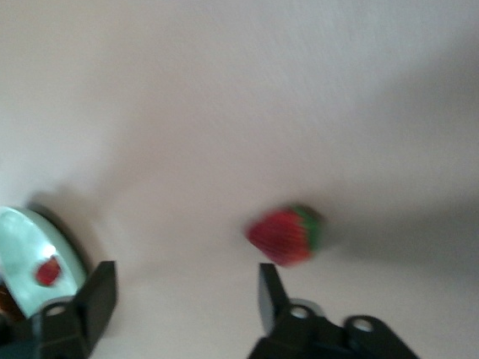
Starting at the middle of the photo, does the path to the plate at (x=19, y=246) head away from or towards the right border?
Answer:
away from
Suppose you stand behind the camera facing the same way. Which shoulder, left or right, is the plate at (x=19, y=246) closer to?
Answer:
left
